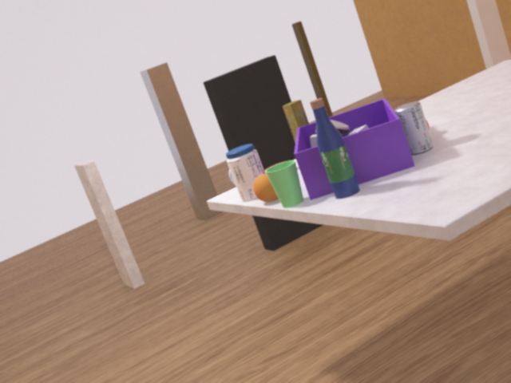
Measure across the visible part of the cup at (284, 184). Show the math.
Actual size: about 6.1 cm
Opposite edges: (274, 188), (298, 180)
Size in pixels = sqrt((298 - 274)^2 + (188 - 180)^2) = 25 px
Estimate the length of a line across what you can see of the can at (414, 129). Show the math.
Actual size: about 12.9 cm
Opposite edges: (406, 103), (422, 153)
Size in pixels = sqrt((422 - 406)^2 + (153 - 103)^2) = 52 px
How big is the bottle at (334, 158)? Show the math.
Actual size: about 23.3 cm
Opposite edges: (315, 100), (348, 197)
Size in pixels = sqrt((348 - 315)^2 + (197 - 100)^2) = 102 px
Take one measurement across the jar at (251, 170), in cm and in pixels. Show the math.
Actual size: about 8.2 cm
Opposite edges: (233, 178), (262, 167)
Size in pixels = sqrt((262 - 233)^2 + (178 - 167)^2) = 31 px
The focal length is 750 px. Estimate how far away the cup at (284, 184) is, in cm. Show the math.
Depth = focal length * actual size / size in pixels = 750 * 6.1 / 25 = 183.0 cm
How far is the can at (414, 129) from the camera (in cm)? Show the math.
Depth = focal length * actual size / size in pixels = 750 * 12.9 / 52 = 186.1 cm
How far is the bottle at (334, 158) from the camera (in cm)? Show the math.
Depth = focal length * actual size / size in pixels = 750 * 23.3 / 102 = 171.3 cm
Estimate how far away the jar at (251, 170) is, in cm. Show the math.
Depth = focal length * actual size / size in pixels = 750 * 8.2 / 31 = 198.4 cm
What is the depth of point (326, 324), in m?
2.65
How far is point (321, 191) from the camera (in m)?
1.80
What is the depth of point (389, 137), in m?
1.75
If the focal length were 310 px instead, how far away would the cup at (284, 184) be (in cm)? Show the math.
Depth = focal length * actual size / size in pixels = 310 * 6.1 / 25 = 75.6 cm
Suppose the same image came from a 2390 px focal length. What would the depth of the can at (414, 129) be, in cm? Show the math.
Depth = focal length * actual size / size in pixels = 2390 * 12.9 / 52 = 592.9 cm
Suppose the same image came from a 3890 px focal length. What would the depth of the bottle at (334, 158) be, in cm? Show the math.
Depth = focal length * actual size / size in pixels = 3890 * 23.3 / 102 = 888.6 cm
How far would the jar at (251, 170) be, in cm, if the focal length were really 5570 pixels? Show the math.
Depth = focal length * actual size / size in pixels = 5570 * 8.2 / 31 = 1473.4 cm
